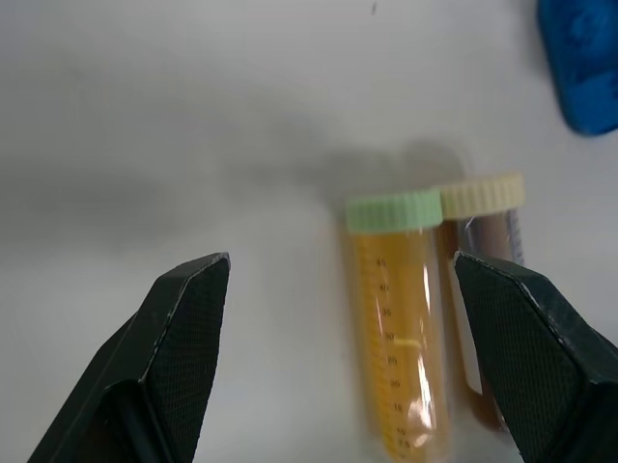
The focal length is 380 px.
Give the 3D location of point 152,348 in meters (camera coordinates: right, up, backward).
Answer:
(-0.026, -0.019, -0.062)

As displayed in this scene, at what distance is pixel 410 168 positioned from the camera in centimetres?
16.6

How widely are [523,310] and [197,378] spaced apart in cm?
6.4

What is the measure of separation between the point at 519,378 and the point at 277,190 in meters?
0.105

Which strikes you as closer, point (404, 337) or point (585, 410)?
point (585, 410)

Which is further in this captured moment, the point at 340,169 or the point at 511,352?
the point at 340,169

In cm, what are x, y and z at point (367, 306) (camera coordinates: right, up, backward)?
(2.4, -3.0, -15.5)

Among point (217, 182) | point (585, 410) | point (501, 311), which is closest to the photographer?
point (585, 410)

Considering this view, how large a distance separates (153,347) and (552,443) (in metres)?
0.069

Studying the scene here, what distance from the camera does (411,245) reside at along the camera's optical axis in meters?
0.148

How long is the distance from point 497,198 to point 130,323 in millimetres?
134

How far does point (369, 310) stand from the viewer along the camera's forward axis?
15.4 centimetres

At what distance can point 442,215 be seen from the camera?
0.492 feet

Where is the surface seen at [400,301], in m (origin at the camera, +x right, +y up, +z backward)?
(0.036, -0.027, -0.150)

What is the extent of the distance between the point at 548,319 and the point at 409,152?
0.112 metres

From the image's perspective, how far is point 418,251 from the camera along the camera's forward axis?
0.149 metres

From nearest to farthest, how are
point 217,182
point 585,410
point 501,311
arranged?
point 585,410 → point 501,311 → point 217,182

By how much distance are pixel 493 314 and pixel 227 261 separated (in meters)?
0.067

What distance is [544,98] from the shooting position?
18.3cm

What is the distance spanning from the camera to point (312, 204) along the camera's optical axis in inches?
6.15

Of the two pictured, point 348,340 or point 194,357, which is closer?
point 194,357

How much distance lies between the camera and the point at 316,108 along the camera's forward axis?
15.4 centimetres

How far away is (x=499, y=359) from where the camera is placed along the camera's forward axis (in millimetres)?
80
